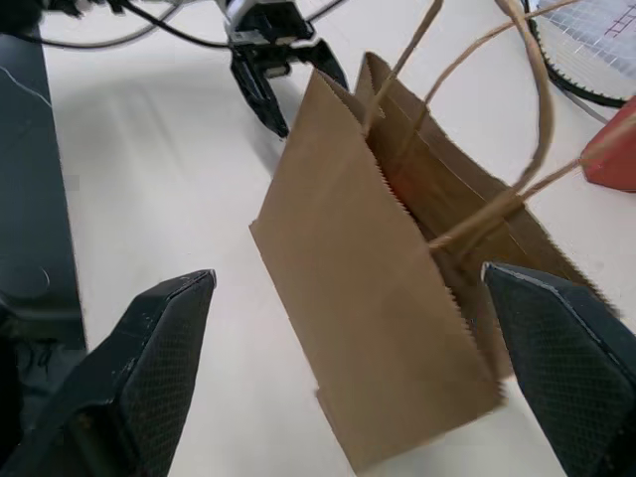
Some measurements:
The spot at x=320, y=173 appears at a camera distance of 21.9 cm.
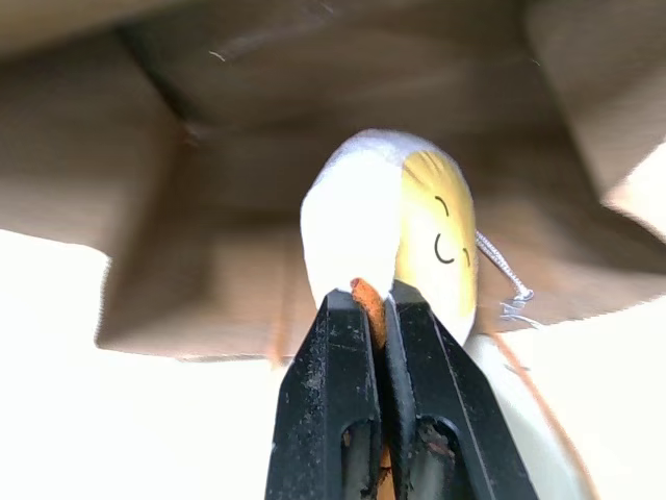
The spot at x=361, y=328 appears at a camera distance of 7.4 cm.
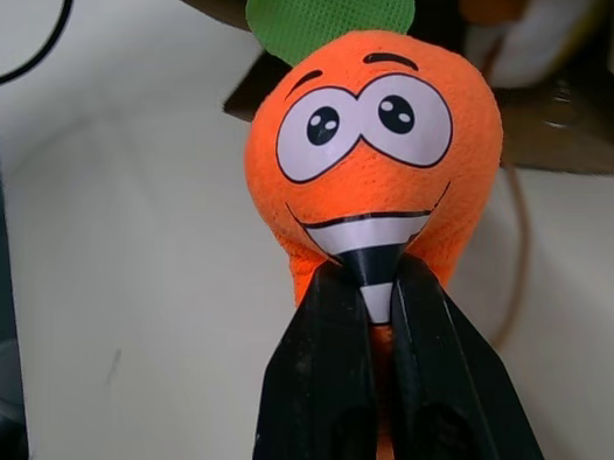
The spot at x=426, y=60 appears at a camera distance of 9.3 cm.
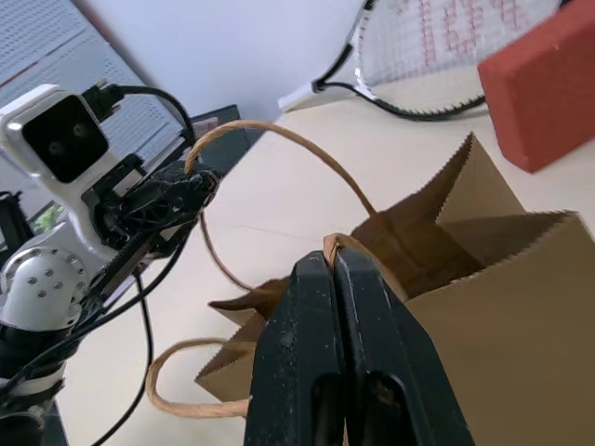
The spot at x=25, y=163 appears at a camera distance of 19.6 cm.
